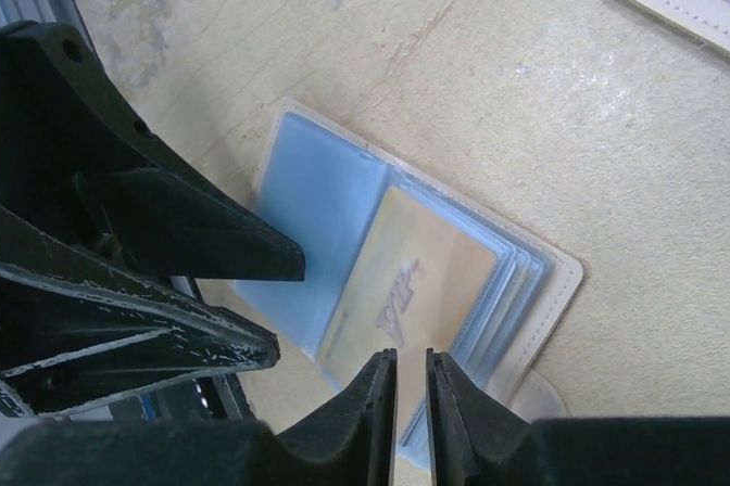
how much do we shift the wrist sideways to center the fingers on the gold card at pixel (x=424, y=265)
Right: 0.005 m

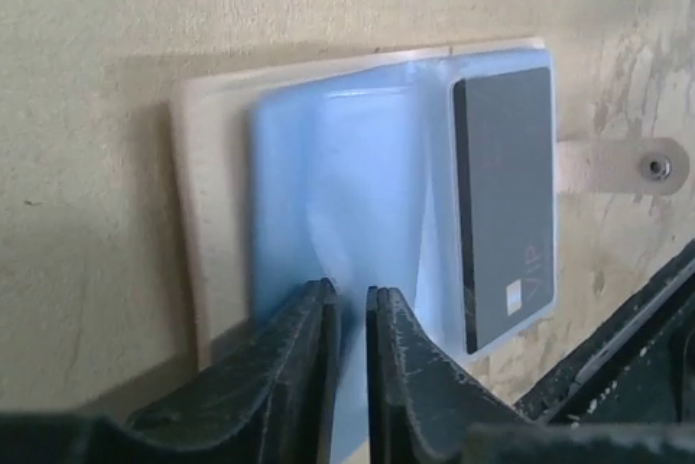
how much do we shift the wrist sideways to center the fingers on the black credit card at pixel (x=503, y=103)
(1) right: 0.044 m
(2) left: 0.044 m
1

